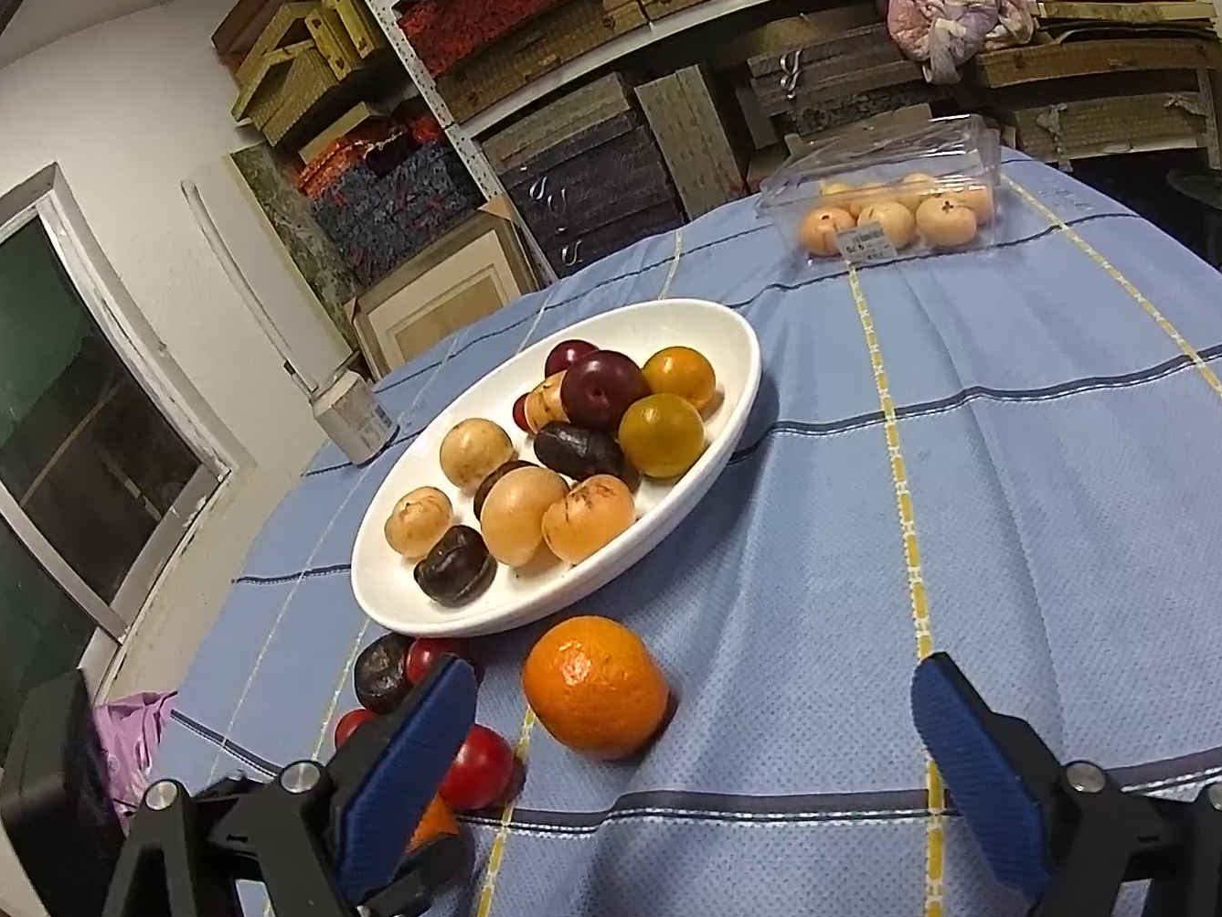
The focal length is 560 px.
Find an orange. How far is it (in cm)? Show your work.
Pixel: (597, 690)
Opposite edges: (549, 630), (643, 744)
Apparent size = √((643 - 549)² + (744 - 630)²) = 148 px
Physical size ≈ 4.6 cm
Distance from the camera = focal length · physical size / apparent size = 560 · 4.6 / 148 = 17.4 cm
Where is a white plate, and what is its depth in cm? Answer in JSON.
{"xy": [657, 517], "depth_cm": 20.1}
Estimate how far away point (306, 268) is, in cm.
131.3
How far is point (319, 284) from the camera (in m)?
1.36
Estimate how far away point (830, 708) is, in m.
0.16
